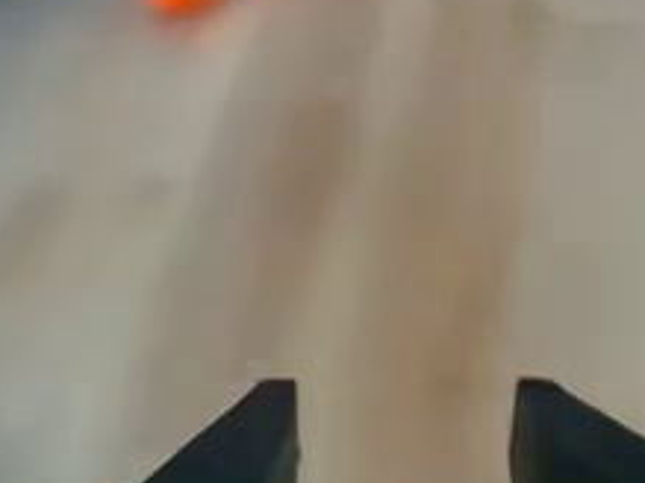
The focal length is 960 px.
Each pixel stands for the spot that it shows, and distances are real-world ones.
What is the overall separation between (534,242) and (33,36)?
154mm

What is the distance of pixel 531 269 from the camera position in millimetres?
239

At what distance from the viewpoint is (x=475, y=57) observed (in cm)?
27.9

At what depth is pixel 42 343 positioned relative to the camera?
0.734 feet

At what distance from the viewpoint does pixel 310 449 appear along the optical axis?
21.1 centimetres

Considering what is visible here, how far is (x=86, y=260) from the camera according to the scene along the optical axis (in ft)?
0.78

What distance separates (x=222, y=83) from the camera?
0.887 ft

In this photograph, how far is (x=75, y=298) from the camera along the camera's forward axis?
0.23 metres

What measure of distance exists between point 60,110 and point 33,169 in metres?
0.02

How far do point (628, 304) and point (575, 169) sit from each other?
0.04 meters

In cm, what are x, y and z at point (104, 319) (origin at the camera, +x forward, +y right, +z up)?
(22.8, -5.2, -1.9)

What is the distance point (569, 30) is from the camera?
0.29 metres

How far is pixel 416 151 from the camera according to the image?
25.9cm

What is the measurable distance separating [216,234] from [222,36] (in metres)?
0.07

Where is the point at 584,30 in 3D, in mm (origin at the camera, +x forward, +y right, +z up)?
(286, 78, 63)

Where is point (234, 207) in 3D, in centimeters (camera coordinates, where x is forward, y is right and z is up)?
(24.6, -2.3, 0.9)

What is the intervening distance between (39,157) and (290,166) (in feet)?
0.22
